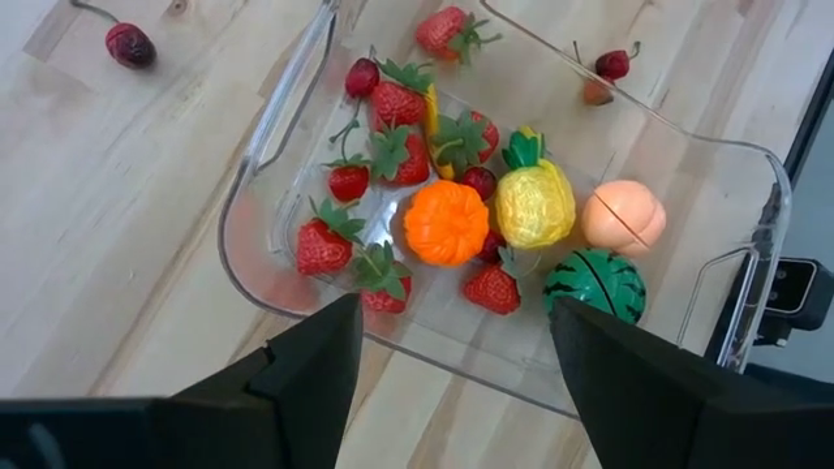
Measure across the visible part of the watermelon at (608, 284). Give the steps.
True span ≈ 5.8 cm
Endpoints: (546, 278), (646, 289)
Span in the image = sqrt((646 - 546)^2 + (289 - 278)^2) = 101 px
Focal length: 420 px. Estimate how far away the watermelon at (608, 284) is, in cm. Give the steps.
Depth = focal length * true span / span in the image = 420 * 5.8 / 101 = 24.1 cm
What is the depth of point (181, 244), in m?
0.243
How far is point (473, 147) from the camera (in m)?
0.256
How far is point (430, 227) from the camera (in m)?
0.240
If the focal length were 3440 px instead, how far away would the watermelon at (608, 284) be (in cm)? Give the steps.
Depth = focal length * true span / span in the image = 3440 * 5.8 / 101 = 197.5 cm
